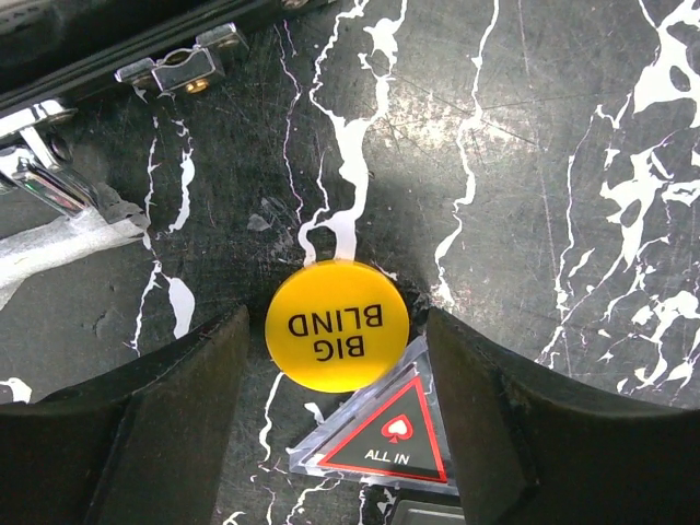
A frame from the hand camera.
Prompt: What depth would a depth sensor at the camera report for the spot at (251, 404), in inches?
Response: 6.4 inches

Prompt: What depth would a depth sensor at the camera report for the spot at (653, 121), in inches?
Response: 5.4 inches

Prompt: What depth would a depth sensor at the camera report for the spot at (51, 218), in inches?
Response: 5.3 inches

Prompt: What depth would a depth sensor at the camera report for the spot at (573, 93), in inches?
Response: 5.2 inches

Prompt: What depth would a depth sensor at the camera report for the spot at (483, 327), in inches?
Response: 6.2 inches

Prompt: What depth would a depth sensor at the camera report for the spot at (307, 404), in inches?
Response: 6.5 inches

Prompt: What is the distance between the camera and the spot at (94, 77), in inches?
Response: 3.7 inches

